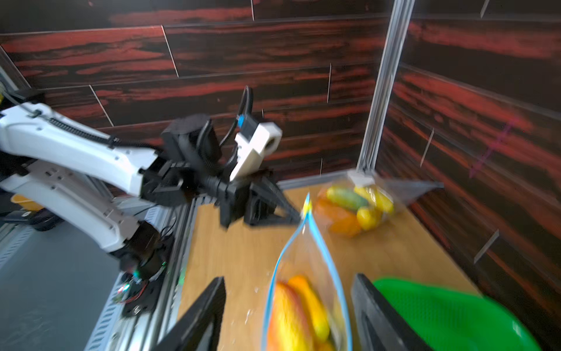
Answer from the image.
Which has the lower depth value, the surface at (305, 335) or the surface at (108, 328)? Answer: the surface at (305, 335)
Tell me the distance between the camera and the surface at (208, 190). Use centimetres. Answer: 30.7 cm
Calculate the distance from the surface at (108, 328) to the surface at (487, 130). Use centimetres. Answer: 89.9 cm
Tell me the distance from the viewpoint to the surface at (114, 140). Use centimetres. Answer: 30.9 cm
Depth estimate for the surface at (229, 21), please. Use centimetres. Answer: 51.1 cm
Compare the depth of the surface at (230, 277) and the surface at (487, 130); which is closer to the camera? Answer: the surface at (487, 130)
